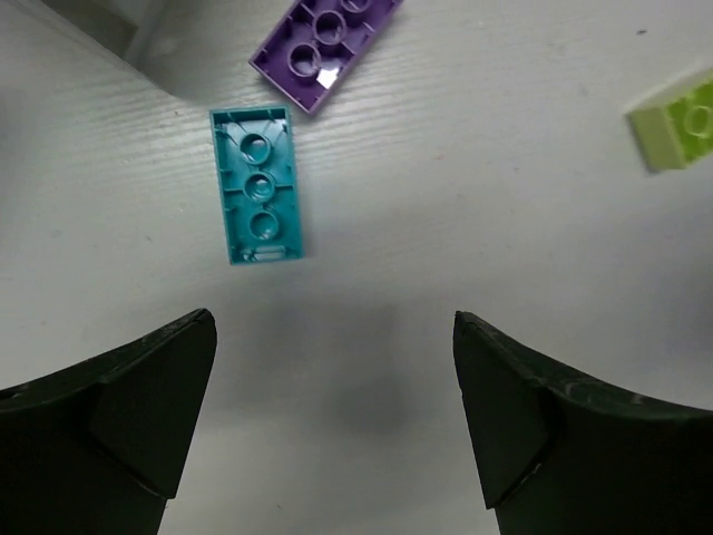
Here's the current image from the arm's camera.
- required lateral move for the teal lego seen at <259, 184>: left
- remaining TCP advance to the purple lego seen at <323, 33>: 107 mm
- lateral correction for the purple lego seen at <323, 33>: left 6 mm
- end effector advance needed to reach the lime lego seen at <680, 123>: 96 mm
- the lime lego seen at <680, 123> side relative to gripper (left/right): right
